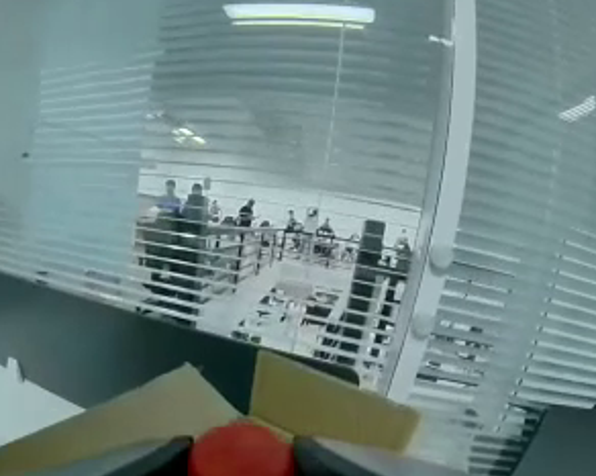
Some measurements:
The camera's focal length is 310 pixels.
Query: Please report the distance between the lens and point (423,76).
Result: 44 cm
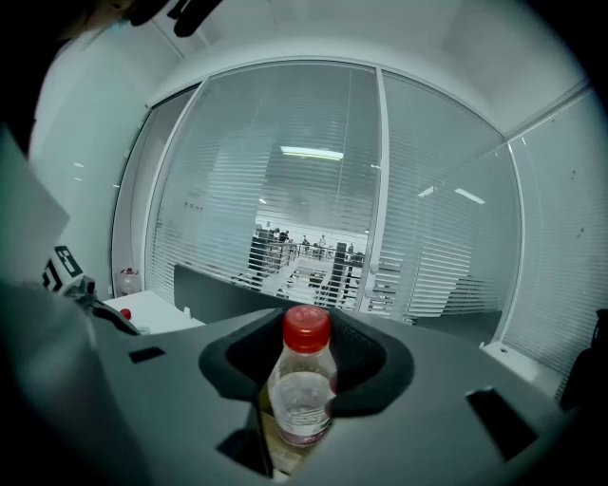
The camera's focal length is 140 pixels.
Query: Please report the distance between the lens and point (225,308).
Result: 52 cm
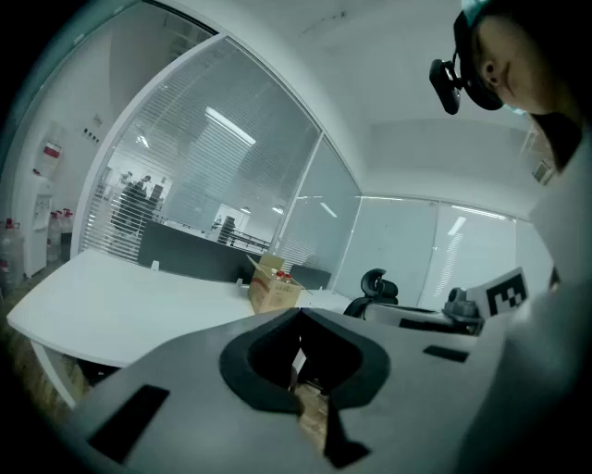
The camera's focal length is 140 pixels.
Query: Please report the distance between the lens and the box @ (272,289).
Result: 64 cm
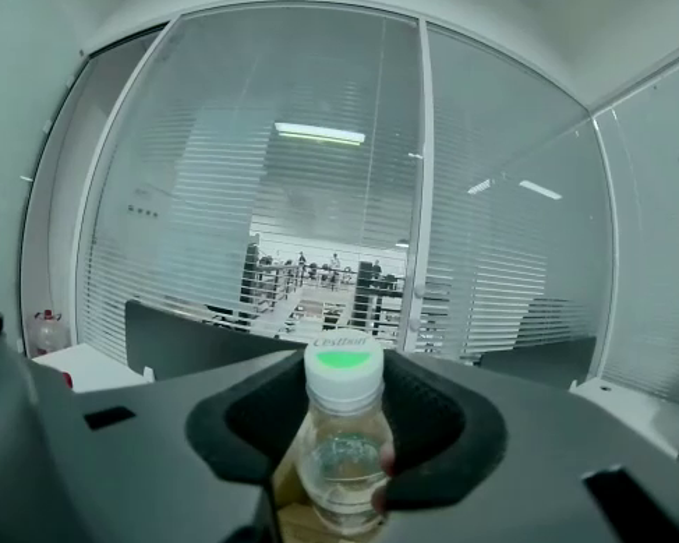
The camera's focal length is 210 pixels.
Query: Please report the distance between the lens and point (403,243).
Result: 59 cm
